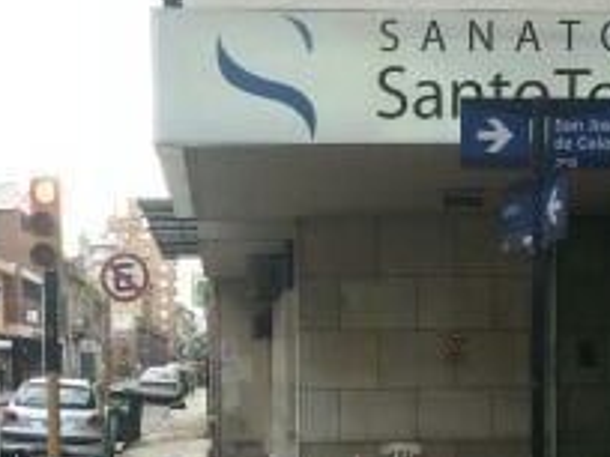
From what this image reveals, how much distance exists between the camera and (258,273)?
21.4 meters

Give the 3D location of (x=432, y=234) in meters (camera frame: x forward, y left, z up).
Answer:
(13.56, -1.34, -0.07)

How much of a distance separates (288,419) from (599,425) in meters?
5.06

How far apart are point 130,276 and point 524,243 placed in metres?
8.39

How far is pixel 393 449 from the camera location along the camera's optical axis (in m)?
13.1

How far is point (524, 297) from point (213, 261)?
8604 millimetres

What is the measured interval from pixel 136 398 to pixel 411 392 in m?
17.6

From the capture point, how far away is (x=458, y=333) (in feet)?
44.3

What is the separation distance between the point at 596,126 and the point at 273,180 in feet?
11.1

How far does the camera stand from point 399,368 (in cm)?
1348

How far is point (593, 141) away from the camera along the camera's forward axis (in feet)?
27.5

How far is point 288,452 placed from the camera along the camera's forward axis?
56.6 ft

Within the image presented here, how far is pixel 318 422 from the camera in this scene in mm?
13463

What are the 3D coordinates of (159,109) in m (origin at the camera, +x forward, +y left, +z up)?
(8.68, 0.97, 0.79)

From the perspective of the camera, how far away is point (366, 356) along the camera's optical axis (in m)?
13.5

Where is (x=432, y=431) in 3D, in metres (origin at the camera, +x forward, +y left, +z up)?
(13.41, -1.34, -2.14)

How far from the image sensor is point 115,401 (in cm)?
2745
